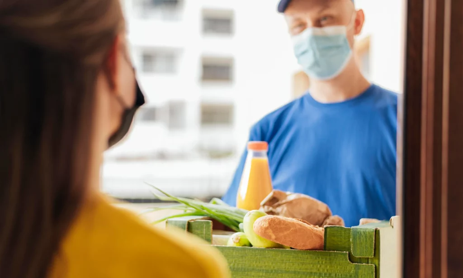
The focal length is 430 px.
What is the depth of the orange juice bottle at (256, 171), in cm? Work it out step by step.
Edge pixels: (265, 141), (250, 210)
True size ≈ 15.2 cm
Apparent size = sqrt((265 - 250)^2 + (210 - 141)^2) = 71 px
Depth = focal length * true size / apparent size = 430 * 15.2 / 71 = 92.1 cm
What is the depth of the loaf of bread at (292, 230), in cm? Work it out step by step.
Edge pixels: (254, 221), (323, 243)
True size ≈ 11.6 cm
Apparent size = sqrt((323 - 254)^2 + (243 - 221)^2) = 72 px
Depth = focal length * true size / apparent size = 430 * 11.6 / 72 = 69.3 cm
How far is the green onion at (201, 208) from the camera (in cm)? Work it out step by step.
Edge pixels: (154, 194), (246, 214)
True size ≈ 18.7 cm
Apparent size = sqrt((246 - 154)^2 + (214 - 194)^2) = 94 px
Depth = focal length * true size / apparent size = 430 * 18.7 / 94 = 85.5 cm
